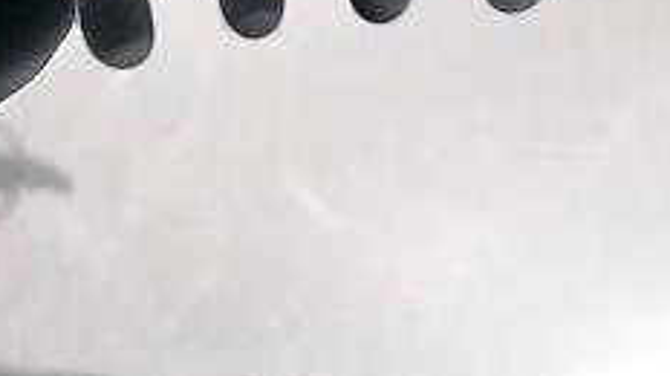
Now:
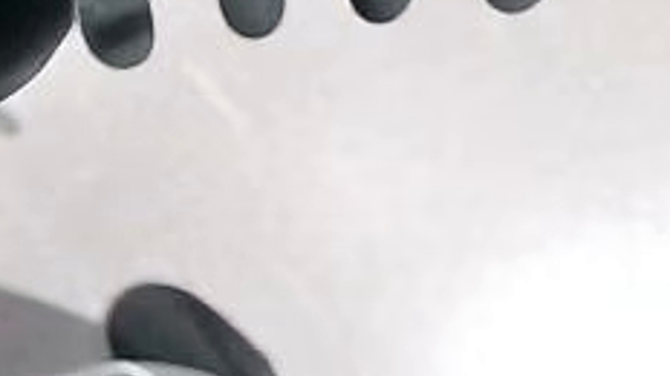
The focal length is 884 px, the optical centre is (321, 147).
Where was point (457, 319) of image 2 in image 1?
out of view
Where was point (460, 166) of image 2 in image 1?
[597, 264]
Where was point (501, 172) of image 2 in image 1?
[640, 270]
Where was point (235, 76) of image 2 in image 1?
[357, 174]
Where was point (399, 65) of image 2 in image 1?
[527, 159]
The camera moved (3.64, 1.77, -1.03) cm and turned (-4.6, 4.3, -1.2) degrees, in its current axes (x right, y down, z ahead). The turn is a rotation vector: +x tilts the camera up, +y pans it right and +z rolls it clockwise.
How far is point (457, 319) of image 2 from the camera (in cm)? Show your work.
Match in image 1: out of view, so can't triangulate
Estimated depth ≈ 54.3 cm
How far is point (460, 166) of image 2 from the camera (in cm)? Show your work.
Match in image 1: (597, 264)
Lens distortion: small
With the camera's turn undone = (597, 264) rotated by (4.6, -4.3, 1.2) degrees = (522, 196)
Shift in x = 522 - 460 = 62 px
Pixels from centre = 522 - 321 = 201 px
Depth = (focal length * move right - pixels from centre * move ahead) / shift = (884 * 3.64 - 201 * (-1.03)) / 62 = (3217.76 - (-207.03)) / 62 = 3424.79 / 62 = 55.2 cm
